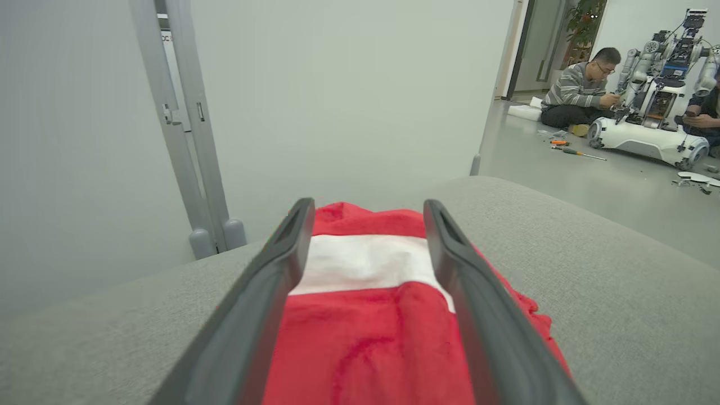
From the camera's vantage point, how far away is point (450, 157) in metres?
0.97

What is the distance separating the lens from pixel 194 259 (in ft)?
1.98

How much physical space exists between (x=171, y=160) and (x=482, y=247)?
0.55 m

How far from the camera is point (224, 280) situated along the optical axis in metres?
0.30

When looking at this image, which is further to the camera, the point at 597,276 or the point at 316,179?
the point at 316,179

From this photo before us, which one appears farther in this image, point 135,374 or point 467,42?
point 467,42

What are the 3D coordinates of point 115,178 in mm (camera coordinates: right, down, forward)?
(-425, -29, 468)

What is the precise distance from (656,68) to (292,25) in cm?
356.2

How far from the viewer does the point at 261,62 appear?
1.724ft

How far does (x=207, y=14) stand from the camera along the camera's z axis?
454 millimetres

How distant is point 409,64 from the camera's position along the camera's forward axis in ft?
2.34

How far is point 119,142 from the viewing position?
0.45 meters

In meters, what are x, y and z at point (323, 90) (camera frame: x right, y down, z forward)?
(-0.079, -0.234, 0.614)

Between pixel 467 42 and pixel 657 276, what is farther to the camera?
pixel 467 42

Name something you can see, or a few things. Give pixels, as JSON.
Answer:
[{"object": "garment", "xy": [365, 327]}, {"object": "seated person", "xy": [580, 90]}]

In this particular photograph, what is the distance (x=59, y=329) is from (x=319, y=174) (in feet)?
1.72

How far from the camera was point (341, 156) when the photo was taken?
71.0cm

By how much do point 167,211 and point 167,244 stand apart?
7.6 centimetres
